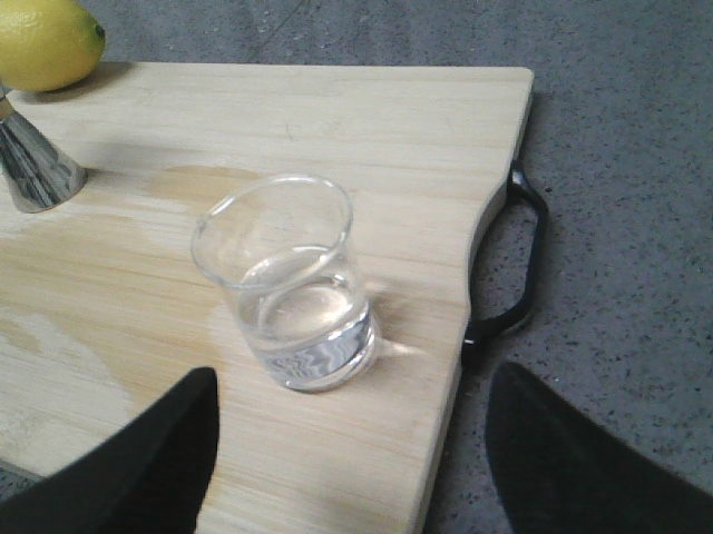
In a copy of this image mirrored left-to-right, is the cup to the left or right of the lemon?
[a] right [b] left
[b]
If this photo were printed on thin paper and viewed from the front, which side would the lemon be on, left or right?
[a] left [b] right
[a]
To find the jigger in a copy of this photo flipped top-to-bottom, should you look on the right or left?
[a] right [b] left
[b]
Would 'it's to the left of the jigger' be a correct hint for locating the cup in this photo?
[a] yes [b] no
[b]
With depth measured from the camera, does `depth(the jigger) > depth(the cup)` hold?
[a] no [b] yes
[b]
